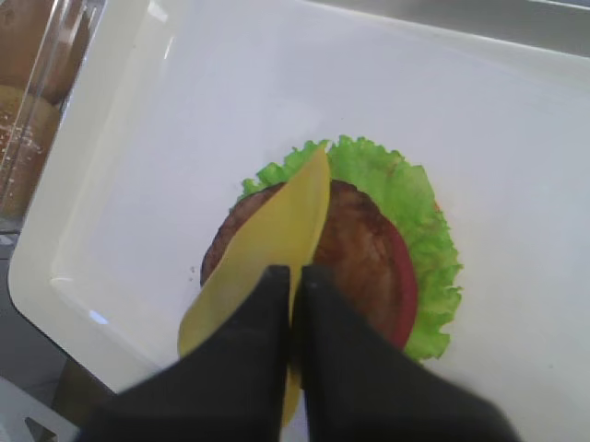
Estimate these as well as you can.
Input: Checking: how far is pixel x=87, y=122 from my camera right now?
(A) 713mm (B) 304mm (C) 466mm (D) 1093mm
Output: (B)
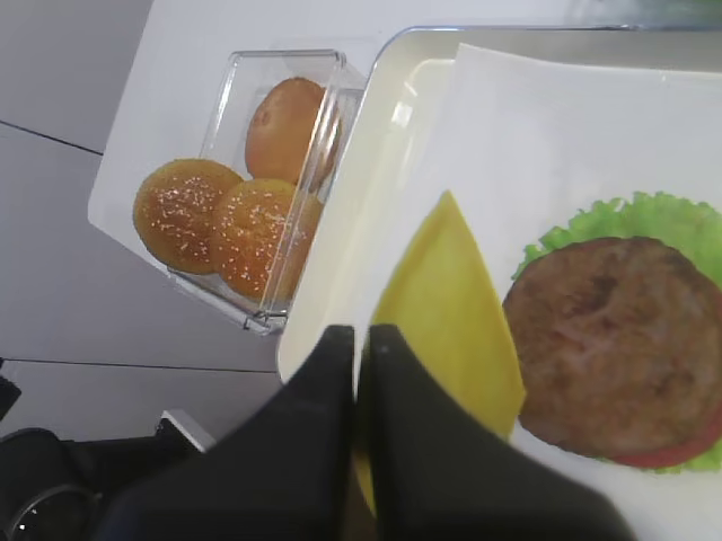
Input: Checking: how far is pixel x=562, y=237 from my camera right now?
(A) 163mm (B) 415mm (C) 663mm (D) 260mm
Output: (D)
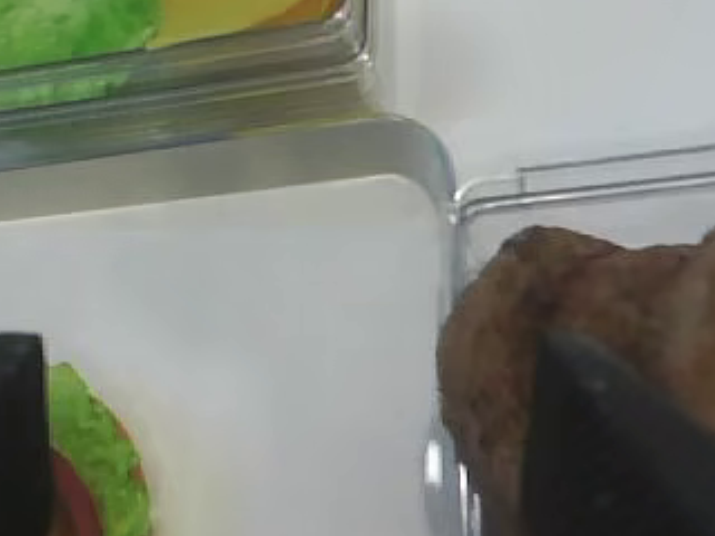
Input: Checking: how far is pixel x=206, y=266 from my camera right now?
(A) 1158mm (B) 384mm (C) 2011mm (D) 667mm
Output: (B)
